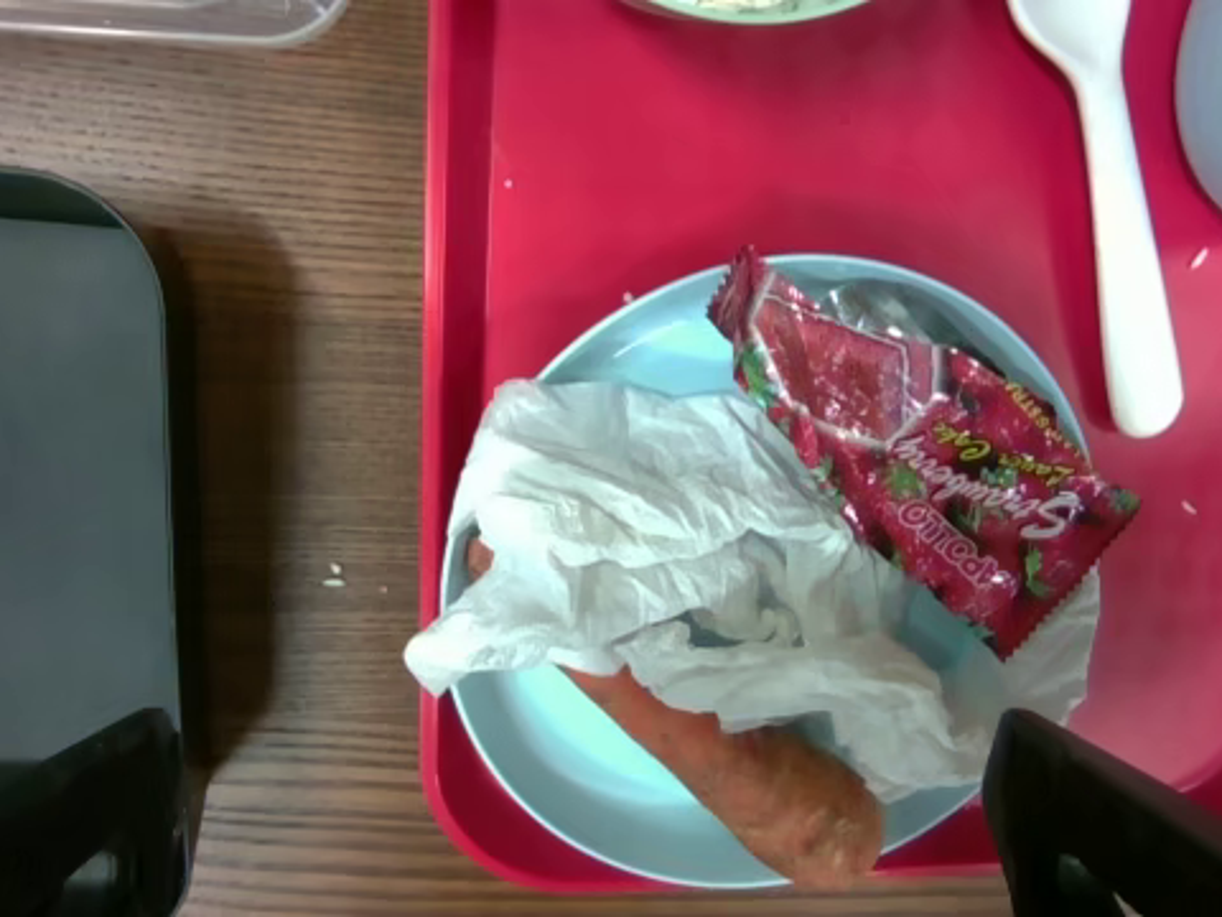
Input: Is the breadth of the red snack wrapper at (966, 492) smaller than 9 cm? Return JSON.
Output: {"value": true}
